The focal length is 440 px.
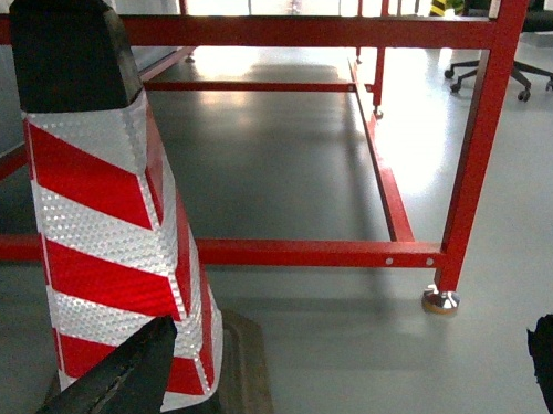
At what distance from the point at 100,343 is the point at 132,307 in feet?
0.223

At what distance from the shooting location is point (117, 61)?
468mm

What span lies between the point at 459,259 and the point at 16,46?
77.9 centimetres

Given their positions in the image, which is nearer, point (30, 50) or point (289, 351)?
point (30, 50)

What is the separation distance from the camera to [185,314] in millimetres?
573

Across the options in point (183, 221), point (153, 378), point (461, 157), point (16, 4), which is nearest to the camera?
point (153, 378)

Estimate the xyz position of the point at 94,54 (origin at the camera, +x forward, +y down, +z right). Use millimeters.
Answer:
(451, -148, -175)

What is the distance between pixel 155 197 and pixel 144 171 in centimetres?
3.4

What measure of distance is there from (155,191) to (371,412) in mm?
500

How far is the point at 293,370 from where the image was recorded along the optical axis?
79.3 centimetres

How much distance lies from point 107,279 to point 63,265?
0.163ft

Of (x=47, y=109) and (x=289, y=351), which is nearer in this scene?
(x=47, y=109)

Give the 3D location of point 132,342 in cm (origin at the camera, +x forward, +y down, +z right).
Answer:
(8.7, 2.7, -2.8)

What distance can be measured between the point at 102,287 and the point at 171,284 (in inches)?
3.10

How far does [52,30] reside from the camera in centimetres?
43.9

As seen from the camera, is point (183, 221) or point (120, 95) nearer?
point (120, 95)

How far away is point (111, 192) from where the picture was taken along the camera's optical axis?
49.6 centimetres

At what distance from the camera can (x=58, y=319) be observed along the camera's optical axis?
0.548m

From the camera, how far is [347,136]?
6.158 feet

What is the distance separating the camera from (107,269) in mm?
528

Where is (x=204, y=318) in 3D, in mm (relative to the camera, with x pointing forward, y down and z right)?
(649, 163, -105)

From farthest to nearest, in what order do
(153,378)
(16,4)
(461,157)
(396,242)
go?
(396,242) > (461,157) > (16,4) > (153,378)

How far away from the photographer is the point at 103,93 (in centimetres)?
46.3
